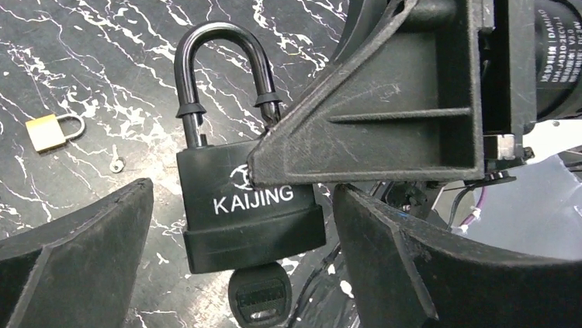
> Is this statement true or false: the black padlock located at [254, 227] is not to the left of the brass padlock located at [48, 137]?
1) false
2) true
2
> If the gripper shifted slightly right, as seen from its camera, would its distance to the brass padlock located at [48, 137] become smaller or larger?
1) larger
2) smaller
1
> Which side of the frame should the arm head for if it wants to touch the small silver key located at [116, 165]: right or left?
1) right
2) left
2
> If the two objects were slid sideways until they lined up along the camera's line of sight, which would block the other from view, the small silver key located at [116, 165] or the black padlock located at [254, 227]?
1) the small silver key
2) the black padlock
2
> To spot the small silver key located at [116, 165] near the end of an edge-to-edge sweep of the photo, should the sweep begin at the left or right edge?
1) left
2) right
2
> If y coordinates were measured upward from the bottom edge of the photo, which of the black padlock located at [254, 227] or the brass padlock located at [48, 137] would have the smaller y?
1) the brass padlock
2) the black padlock
2
